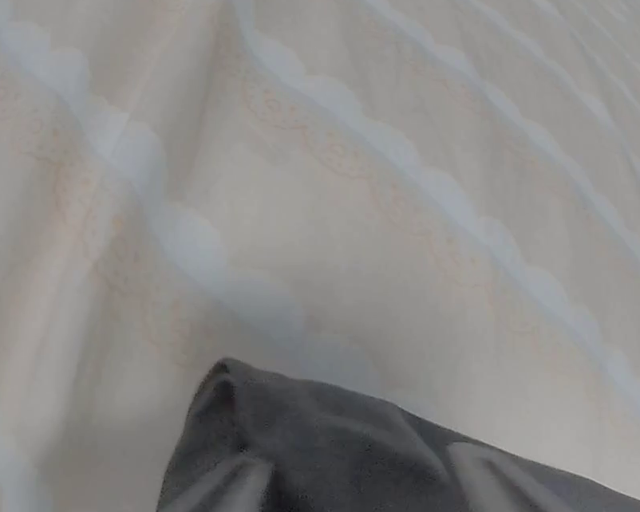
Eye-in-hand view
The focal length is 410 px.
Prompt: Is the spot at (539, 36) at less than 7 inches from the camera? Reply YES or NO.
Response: NO

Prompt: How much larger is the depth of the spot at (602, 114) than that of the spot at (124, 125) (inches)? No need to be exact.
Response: 4 inches

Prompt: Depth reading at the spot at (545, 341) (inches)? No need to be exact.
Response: 6 inches

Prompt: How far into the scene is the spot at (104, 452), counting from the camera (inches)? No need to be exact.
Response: 4 inches

